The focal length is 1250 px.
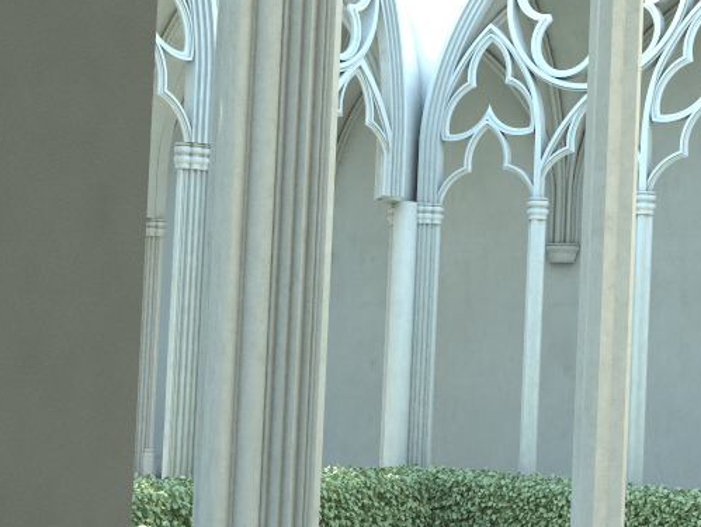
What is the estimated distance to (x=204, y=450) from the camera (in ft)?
17.7

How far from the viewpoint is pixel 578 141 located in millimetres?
18536

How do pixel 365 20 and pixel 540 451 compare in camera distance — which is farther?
pixel 540 451

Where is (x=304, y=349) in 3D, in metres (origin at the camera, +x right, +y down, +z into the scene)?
(-0.20, 0.38, 5.45)

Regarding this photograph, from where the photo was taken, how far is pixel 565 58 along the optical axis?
18270 mm

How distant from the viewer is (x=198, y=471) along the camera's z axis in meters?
5.64

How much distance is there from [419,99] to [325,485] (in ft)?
18.9

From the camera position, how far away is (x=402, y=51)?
1477cm

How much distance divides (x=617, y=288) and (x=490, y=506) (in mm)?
8974

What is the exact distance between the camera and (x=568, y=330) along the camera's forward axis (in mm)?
18536

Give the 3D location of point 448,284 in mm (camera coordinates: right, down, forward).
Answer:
(1561, 339, 19811)

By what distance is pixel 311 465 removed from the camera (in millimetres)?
5398

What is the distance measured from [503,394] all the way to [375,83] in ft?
21.1

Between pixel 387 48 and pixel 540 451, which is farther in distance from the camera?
pixel 540 451

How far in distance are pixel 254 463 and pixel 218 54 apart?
6.28 feet

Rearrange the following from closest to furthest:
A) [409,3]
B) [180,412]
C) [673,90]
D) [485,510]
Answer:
1. [180,412]
2. [485,510]
3. [409,3]
4. [673,90]

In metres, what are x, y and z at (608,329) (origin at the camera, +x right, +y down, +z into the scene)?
(0.96, 0.25, 4.63)

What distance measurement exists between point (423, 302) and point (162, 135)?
510cm

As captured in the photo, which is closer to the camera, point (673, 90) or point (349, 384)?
point (673, 90)

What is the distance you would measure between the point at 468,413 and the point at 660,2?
25.4 ft

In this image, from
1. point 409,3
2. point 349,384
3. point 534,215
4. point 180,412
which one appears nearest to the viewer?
point 180,412

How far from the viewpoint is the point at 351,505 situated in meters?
12.1

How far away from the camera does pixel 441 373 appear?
19714mm
